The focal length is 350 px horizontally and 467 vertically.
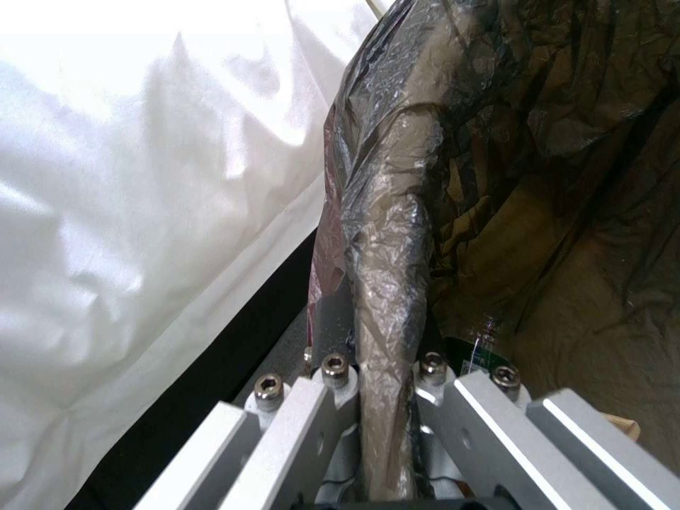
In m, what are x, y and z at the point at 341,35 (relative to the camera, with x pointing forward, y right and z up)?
(0.288, 0.003, 0.138)

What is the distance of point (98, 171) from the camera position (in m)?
0.18

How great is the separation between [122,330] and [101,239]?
40 millimetres

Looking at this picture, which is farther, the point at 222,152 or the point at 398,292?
the point at 222,152

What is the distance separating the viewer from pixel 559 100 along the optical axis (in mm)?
180

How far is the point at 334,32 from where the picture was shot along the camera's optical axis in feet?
0.93

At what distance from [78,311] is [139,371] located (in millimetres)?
44

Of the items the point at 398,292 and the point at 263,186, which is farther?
the point at 263,186

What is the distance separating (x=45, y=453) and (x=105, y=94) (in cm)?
14.2

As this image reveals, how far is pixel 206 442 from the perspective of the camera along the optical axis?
3.21 inches

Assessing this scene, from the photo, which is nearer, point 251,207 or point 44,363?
point 44,363

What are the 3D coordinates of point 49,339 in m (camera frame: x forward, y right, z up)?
(0.172, -0.143, -0.030)

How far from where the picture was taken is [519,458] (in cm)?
6.9

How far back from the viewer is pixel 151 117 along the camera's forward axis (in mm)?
198

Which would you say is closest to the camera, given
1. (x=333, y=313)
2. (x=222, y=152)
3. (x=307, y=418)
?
(x=307, y=418)

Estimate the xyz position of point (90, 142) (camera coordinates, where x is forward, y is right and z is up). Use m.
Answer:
(0.179, -0.127, 0.044)

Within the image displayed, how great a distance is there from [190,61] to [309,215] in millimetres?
122

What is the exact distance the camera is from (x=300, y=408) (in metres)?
0.09

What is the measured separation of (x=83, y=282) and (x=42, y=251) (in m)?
0.02

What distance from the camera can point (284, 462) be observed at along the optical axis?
7.3cm

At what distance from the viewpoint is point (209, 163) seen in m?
0.22

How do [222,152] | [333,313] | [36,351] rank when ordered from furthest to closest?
1. [222,152]
2. [36,351]
3. [333,313]

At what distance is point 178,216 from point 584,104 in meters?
0.23
